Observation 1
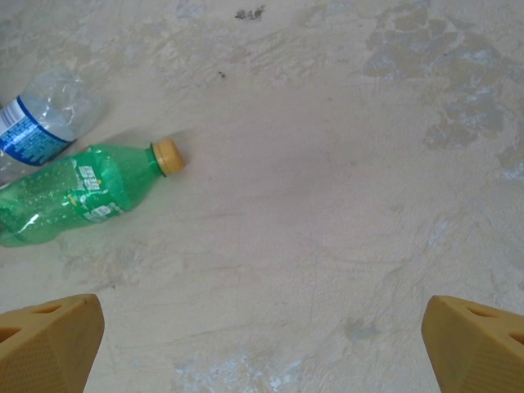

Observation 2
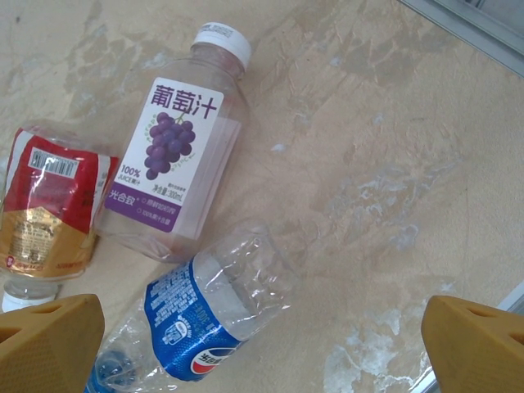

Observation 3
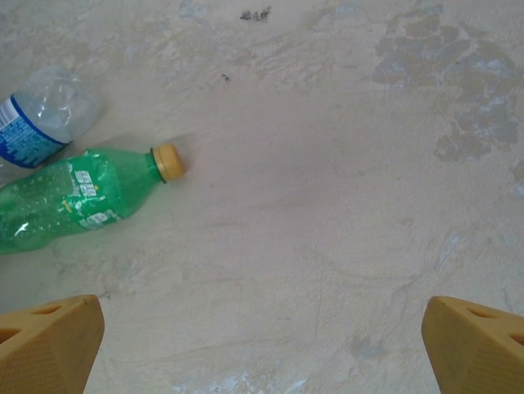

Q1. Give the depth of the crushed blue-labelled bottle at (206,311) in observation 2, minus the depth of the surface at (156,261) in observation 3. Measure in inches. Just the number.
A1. -3.9

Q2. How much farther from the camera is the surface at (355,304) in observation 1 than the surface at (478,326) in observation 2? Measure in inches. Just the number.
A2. 6.4

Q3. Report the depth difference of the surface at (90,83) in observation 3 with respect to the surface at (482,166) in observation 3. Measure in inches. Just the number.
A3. 4.1

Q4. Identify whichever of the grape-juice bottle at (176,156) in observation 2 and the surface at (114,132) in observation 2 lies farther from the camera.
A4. surface at (114,132) in observation 2

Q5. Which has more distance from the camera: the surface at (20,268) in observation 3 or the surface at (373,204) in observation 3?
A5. surface at (20,268) in observation 3

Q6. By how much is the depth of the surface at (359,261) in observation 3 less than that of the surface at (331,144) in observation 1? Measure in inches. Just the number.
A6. 1.4

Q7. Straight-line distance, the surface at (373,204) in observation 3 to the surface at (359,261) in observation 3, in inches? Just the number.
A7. 1.7

